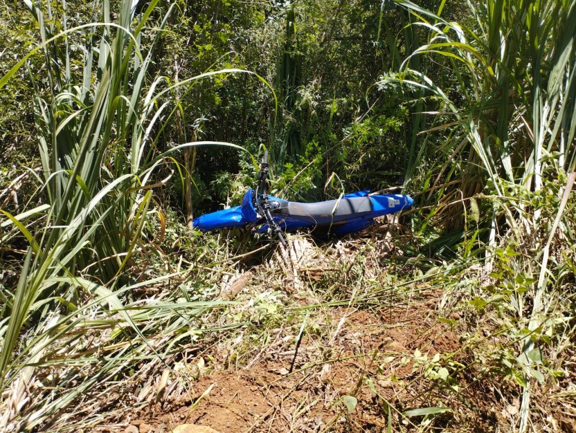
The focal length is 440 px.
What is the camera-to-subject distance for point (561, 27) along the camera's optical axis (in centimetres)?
223

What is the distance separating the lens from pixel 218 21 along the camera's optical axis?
3.33 m

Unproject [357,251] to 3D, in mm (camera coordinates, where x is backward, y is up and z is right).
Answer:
(-2727, -217, 429)

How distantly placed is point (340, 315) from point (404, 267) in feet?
1.98

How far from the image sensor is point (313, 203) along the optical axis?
2.85 meters

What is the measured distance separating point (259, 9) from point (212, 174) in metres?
1.38

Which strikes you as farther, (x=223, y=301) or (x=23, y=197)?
(x=23, y=197)

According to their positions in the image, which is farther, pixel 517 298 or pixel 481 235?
pixel 481 235

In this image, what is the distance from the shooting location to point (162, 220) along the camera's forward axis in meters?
2.05

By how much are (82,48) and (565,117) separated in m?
2.43

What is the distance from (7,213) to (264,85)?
2375mm

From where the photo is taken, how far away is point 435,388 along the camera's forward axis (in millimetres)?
1624

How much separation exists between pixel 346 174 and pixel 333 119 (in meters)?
0.51

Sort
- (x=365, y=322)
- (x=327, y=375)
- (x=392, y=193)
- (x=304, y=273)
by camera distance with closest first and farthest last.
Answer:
(x=327, y=375)
(x=365, y=322)
(x=304, y=273)
(x=392, y=193)

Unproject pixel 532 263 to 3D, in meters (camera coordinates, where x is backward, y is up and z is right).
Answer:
(-1.94, -0.21, 1.08)

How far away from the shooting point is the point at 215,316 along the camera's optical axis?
7.16 feet

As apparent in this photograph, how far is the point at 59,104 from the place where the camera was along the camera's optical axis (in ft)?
6.53

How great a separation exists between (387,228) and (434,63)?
1443 mm

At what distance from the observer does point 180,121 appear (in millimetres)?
2990

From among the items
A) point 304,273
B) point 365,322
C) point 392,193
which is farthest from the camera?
point 392,193

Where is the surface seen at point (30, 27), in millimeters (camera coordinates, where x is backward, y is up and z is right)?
(-2322, 993, -1357)

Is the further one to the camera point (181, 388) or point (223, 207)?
point (223, 207)

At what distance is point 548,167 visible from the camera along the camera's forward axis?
208cm
